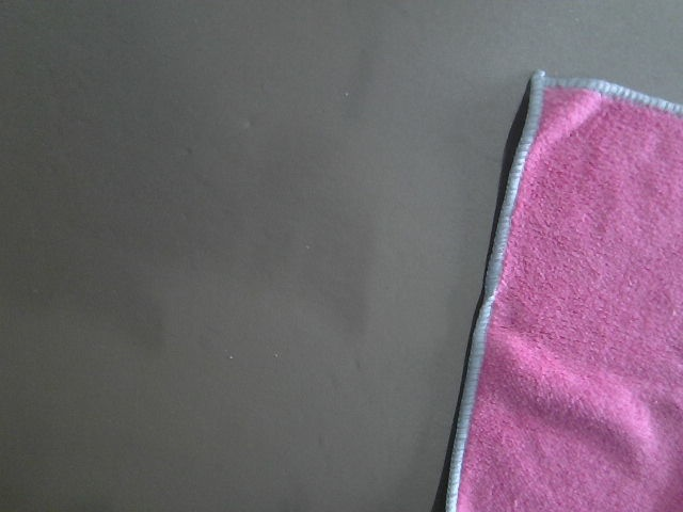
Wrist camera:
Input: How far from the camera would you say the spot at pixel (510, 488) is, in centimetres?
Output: 24.2 cm.
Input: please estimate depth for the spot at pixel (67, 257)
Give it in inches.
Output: 8.6 in.
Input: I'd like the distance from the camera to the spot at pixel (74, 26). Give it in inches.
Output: 8.4 in.
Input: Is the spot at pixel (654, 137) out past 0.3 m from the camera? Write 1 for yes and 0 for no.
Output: 0
